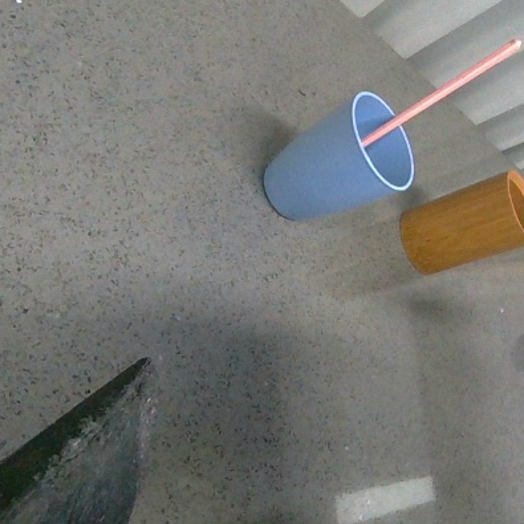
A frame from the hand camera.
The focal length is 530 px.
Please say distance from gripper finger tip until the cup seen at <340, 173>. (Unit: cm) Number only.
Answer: 28.8
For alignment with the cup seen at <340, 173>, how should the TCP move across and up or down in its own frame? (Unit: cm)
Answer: 0.8 right, 5.0 down
